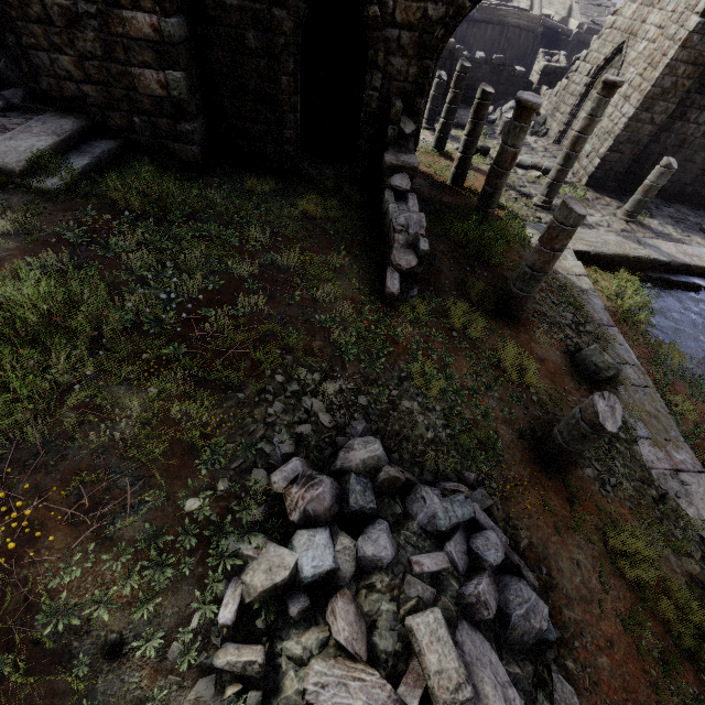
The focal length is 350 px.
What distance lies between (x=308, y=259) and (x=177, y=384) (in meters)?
3.45

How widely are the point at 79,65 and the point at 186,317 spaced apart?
618cm

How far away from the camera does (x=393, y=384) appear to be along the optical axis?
18.1 feet

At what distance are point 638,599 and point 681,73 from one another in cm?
1645

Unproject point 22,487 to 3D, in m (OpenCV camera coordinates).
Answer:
(-2.92, 1.20, 3.12)

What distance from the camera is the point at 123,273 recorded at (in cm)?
514

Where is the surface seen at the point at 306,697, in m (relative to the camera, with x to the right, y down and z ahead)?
(-0.39, 2.93, 2.99)

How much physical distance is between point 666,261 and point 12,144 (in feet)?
55.6

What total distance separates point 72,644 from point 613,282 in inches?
514

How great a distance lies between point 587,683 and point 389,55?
34.5 feet

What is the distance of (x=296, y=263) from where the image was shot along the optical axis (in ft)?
20.4

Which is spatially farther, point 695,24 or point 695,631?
point 695,24

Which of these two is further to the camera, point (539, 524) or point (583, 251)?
point (583, 251)

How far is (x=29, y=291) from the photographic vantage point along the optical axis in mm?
3986

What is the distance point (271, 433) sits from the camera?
4.38 metres

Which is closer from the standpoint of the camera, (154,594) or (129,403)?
(154,594)

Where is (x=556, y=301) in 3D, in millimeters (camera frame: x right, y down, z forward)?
(5258, -1318, 9070)

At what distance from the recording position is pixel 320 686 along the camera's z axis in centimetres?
297

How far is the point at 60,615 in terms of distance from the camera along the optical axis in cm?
280

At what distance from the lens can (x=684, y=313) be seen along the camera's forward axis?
1055 centimetres

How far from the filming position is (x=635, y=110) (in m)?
12.9

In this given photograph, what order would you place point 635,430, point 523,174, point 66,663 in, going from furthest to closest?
point 523,174 > point 635,430 > point 66,663

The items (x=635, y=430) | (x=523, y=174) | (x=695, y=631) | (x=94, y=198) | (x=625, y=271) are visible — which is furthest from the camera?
(x=523, y=174)
